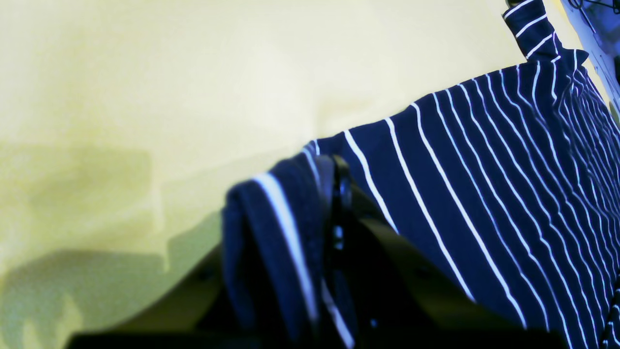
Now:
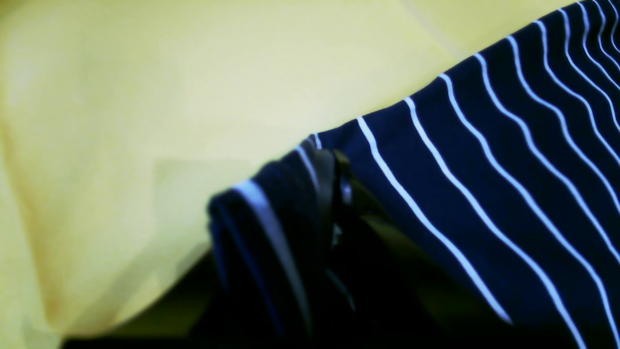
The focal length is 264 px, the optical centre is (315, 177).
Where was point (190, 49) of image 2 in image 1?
out of view
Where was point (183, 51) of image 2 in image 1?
out of view
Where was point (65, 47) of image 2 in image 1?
out of view
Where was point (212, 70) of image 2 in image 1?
out of view
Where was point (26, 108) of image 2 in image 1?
out of view
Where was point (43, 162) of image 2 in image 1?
out of view
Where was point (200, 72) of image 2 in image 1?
out of view
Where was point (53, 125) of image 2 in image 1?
out of view
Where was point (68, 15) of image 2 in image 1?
out of view
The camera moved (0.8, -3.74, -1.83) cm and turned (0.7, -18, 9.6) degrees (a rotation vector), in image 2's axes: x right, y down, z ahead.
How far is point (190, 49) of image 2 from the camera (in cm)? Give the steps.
Same point in image 1: out of view, so can't triangulate
Depth ~ 13.9 cm
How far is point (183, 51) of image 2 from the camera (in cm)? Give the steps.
Same point in image 1: out of view, so can't triangulate
Depth ~ 13.7 cm
